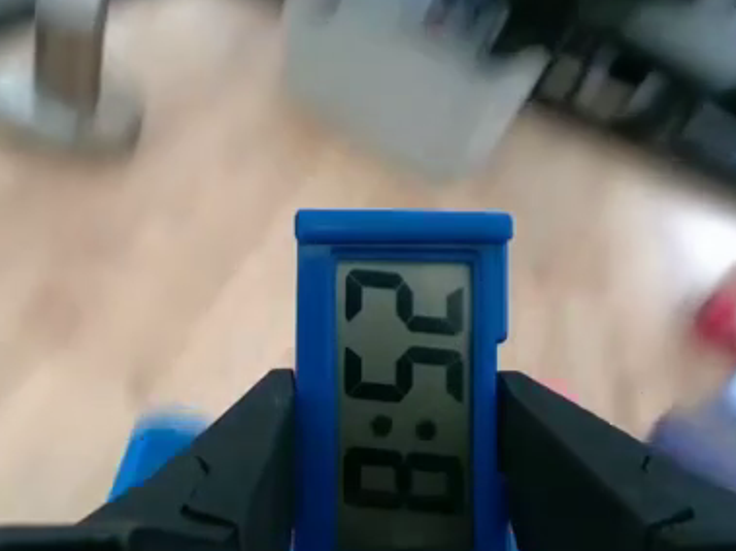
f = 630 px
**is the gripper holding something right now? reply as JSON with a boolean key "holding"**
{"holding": true}

**What distance is pixel (189, 45) from the camera at?**
Maybe 56.1 cm.

**Is it pixel (604, 400) or pixel (399, 396) that's closer to the camera?**
Pixel (399, 396) is closer.

**pixel (655, 361) further from lens than the small blue clock at (402, 400)**
yes

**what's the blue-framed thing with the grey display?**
It's a small digital clock or timer.

**depth of pixel (589, 299) relative to pixel (348, 454), how much more**
by 36.6 cm

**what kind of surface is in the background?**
light wood-look surface

